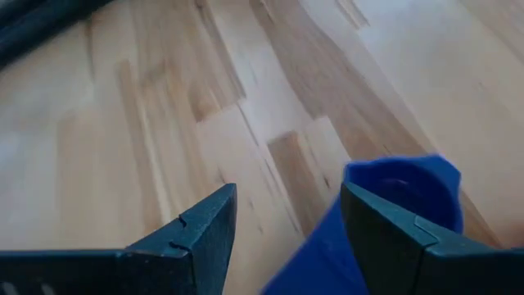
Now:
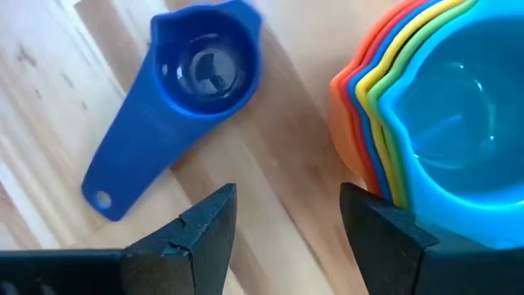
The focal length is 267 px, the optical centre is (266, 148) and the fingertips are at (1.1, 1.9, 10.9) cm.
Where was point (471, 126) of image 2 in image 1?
out of view
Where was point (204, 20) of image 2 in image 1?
[397, 170]
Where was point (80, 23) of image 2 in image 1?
[271, 159]
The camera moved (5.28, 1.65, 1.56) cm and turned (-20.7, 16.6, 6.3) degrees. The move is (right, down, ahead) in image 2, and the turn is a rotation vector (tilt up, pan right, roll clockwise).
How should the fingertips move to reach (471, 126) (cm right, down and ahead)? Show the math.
Same point in image 1: out of view, so can't triangulate
Estimated depth: about 12.1 cm
Right of the camera = (x - centre x) * depth / focal length = (471 - 266) * 12.1 / 267 = 9.3 cm
Down from the camera = (y - centre y) * depth / focal length = (126 - 148) * 12.1 / 267 = -1.0 cm
Offset = (right, down, depth) - fingertips = (9.3, -1.0, 12.1) - (1.1, 1.9, 10.9) = (8.2, -2.9, 1.2) cm
Between the fingers? no
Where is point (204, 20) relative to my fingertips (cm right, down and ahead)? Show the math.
Same point in image 1: (397, 170)
Lens distortion: small
With the camera's turn undone = (397, 170) rotated by (20.7, -16.6, -6.3) degrees = (310, 64)
Disparity in x = 310 - 204 = 106 px
Pixels from centre = 310 - 266 = 44 px
Depth = (focal length * move right - pixels from centre * move ahead) / disparity = (267 * 5.28 - 44 * 1.56) / 106 = (1409.76 - 68.64) / 106 = 1341.12 / 106 = 12.7 cm
Right of the camera = (x - centre x) * depth / focal length = (204 - 266) * 12.7 / 267 = -2.9 cm
Down from the camera = (y - centre y) * depth / focal length = (20 - 148) * 12.7 / 267 = -6.1 cm
Offset = (right, down, depth) - fingertips = (-2.9, -6.1, 12.7) - (1.1, 1.9, 10.9) = (-4.0, -8.0, 1.8) cm
Between the fingers? no
